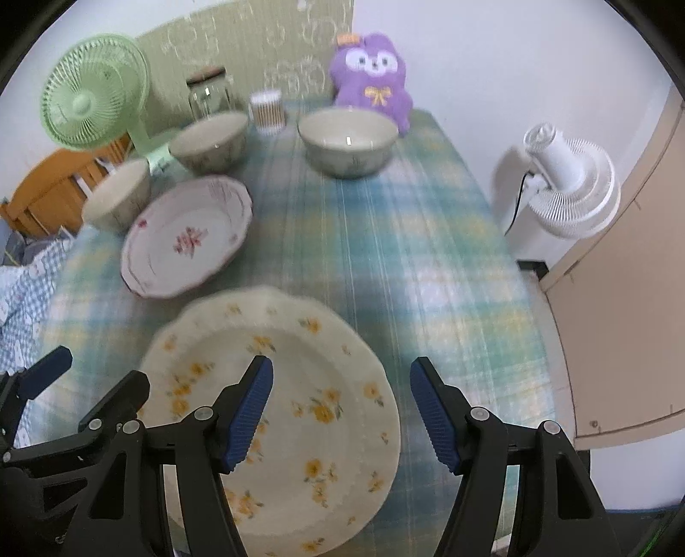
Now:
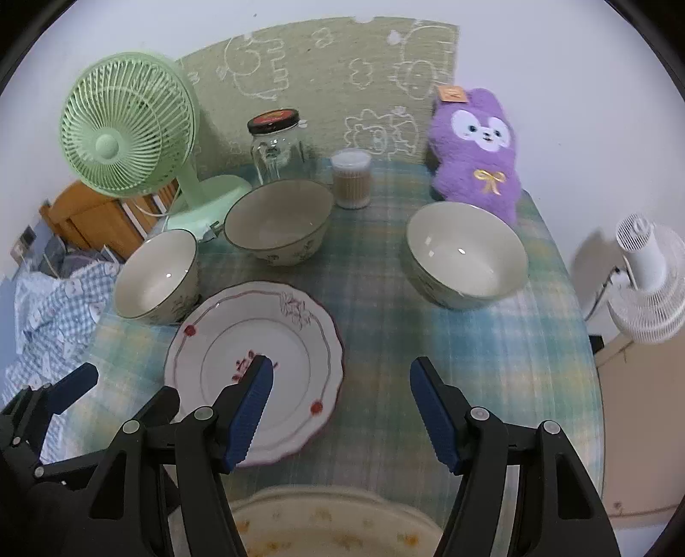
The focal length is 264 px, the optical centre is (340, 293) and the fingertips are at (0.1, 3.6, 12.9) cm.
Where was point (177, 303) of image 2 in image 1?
[133, 202]
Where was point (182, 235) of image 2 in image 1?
[136, 162]
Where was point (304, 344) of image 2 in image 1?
[227, 213]
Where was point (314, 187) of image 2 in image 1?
[236, 115]
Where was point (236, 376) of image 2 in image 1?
[177, 246]
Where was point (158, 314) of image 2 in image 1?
[119, 210]
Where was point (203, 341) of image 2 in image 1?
[152, 229]
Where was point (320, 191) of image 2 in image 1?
[240, 117]
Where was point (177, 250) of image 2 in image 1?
[134, 170]
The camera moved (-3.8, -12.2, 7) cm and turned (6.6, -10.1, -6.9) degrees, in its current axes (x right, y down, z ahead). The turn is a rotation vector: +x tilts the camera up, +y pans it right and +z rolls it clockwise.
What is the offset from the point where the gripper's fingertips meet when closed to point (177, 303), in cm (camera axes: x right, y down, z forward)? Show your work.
Match in image 1: (133, 202)
Lens distortion: too large to triangulate
Estimated depth ≈ 22.7 cm
Right of the camera ≈ -16.3 cm
Down from the camera ≈ 0.9 cm
From the fingertips = (right, down, depth) − fingertips = (-16.3, 0.9, 22.7) − (0.1, 3.6, 12.9) = (-16.4, -2.7, 9.8) cm
Between the fingers? no
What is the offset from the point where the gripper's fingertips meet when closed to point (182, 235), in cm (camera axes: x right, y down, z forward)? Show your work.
Match in image 1: (136, 162)
Lens distortion: too large to triangulate
Estimated depth ≈ 26.8 cm
Right of the camera ≈ -18.9 cm
Down from the camera ≈ -7.0 cm
From the fingertips = (right, down, depth) − fingertips = (-18.9, -7.0, 26.8) − (0.1, 3.6, 12.9) = (-19.0, -10.6, 13.9) cm
Between the fingers? no
